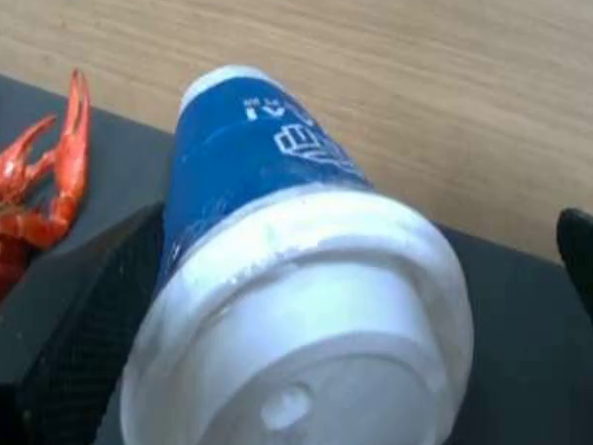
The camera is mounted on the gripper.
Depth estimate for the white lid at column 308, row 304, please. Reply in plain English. From the look of it, the white lid at column 308, row 304 is 3.9 inches from the camera.
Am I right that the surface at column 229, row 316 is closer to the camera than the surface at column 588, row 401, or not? yes
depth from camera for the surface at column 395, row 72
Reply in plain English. The depth of the surface at column 395, row 72 is 11.4 inches.
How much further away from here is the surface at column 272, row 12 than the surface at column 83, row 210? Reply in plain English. With the surface at column 83, row 210 set to zero depth, the surface at column 272, row 12 sits at 4.1 inches.
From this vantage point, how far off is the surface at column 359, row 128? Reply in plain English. Relative to the camera, the surface at column 359, row 128 sits at a depth of 10.2 inches.
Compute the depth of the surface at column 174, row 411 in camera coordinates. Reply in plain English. The range from the camera to the surface at column 174, row 411 is 4.2 inches.
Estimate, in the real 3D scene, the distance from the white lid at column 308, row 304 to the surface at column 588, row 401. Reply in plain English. The 3D distance between the white lid at column 308, row 304 and the surface at column 588, row 401 comes to 5.6 inches.
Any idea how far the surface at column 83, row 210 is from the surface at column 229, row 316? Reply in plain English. From the surface at column 83, row 210 to the surface at column 229, row 316 it is 5.5 inches.
